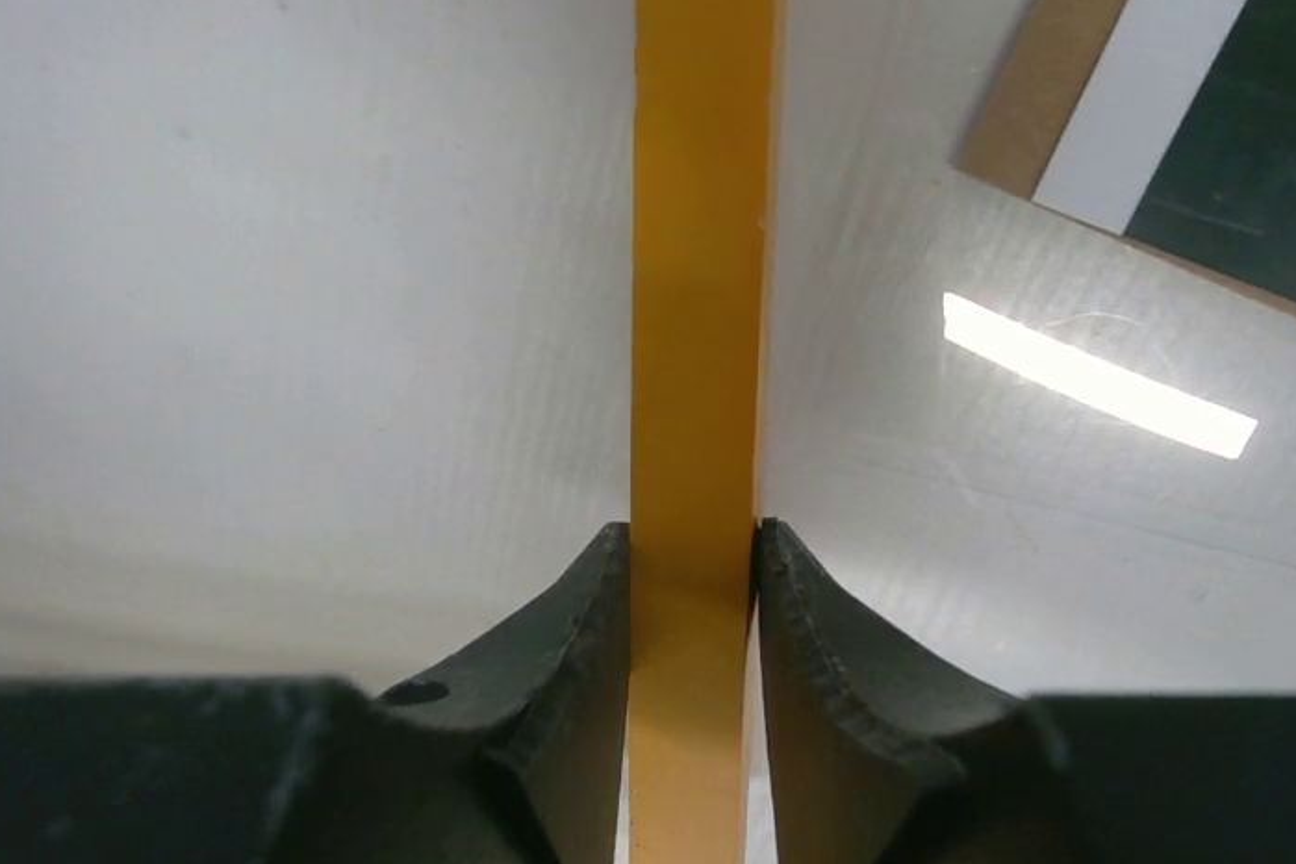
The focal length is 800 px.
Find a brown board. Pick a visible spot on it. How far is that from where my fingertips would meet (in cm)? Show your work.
Where the fingertips would meet: at (698, 537), depth ≈ 14.9 cm
Brown board: at (1048, 91), depth ≈ 13.9 cm
Forward = object depth - fingertip depth = 13.9 - 14.9 = -1.0 cm
Right of the fingertips ≈ 6.1 cm
Down from the fingertips ≈ -7.9 cm
Total distance = √(forward² + right² + down²) = √((-1.0)² + 6.1² + (-7.9)²) = 10.0 cm
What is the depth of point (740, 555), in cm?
12.9
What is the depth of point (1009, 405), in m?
0.16
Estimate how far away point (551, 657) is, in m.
0.08
